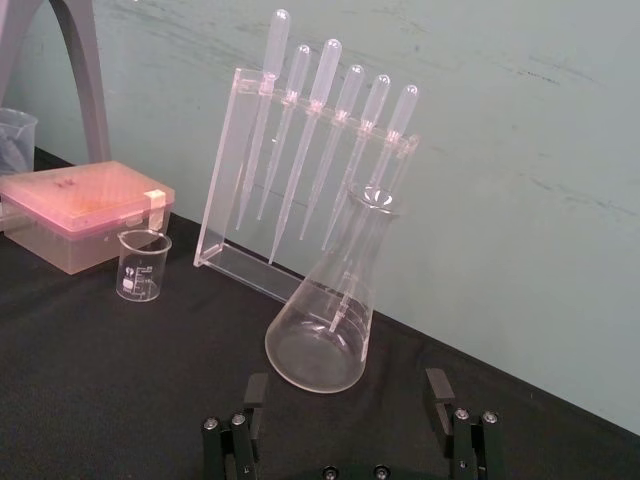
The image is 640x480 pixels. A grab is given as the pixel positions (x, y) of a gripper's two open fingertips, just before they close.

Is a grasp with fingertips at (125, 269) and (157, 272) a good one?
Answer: No

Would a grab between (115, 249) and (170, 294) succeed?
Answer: Yes

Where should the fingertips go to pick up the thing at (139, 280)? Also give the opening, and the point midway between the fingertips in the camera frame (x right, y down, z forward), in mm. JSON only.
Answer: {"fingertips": [[106, 268], [174, 273]], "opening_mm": 52, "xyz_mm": [-152, 21, 327]}

